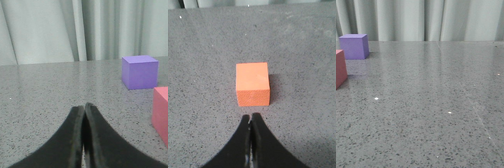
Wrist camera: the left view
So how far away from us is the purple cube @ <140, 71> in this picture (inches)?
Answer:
15.5 inches
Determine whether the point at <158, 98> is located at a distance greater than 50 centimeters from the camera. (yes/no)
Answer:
no
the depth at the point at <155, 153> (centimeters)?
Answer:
23.3 centimeters
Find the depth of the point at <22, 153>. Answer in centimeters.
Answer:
24.4 centimeters
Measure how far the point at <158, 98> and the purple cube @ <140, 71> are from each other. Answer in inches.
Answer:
5.8 inches
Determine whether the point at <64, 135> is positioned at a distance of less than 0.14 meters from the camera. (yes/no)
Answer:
yes
